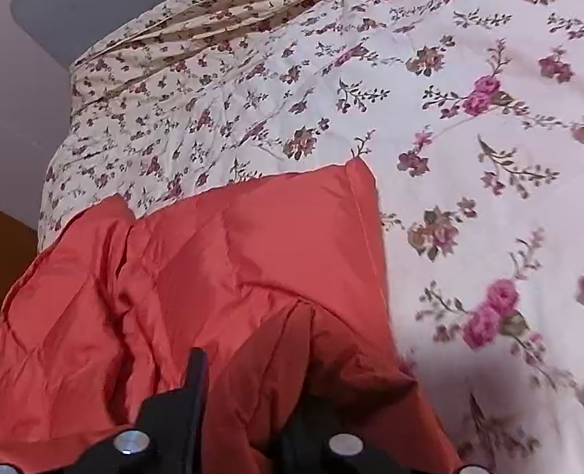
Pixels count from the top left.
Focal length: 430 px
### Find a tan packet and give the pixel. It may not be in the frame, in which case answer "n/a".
n/a

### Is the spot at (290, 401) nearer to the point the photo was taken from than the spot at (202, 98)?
Yep.

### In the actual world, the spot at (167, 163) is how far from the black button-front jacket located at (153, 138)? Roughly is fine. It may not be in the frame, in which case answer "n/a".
n/a

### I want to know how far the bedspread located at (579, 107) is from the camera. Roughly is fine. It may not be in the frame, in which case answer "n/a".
18 centimetres.

